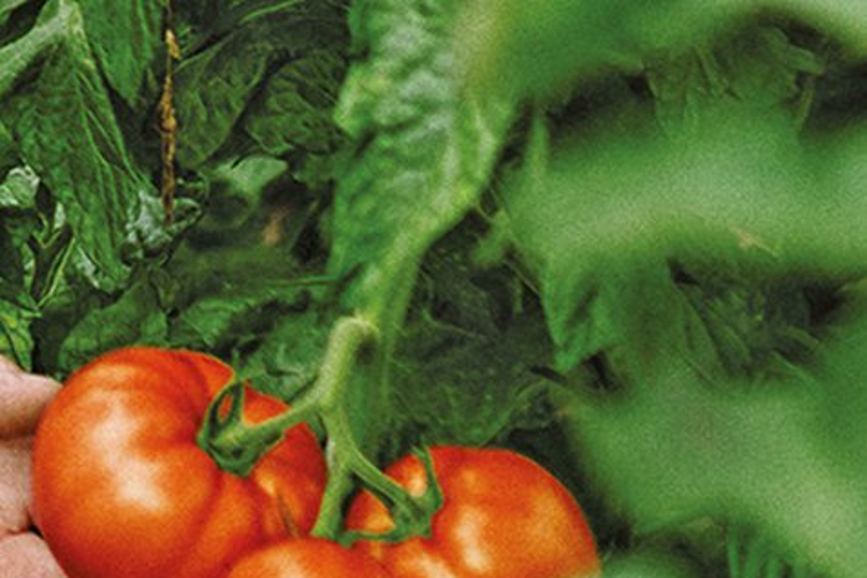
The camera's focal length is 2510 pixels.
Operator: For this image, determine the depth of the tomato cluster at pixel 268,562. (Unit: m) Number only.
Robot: 0.734
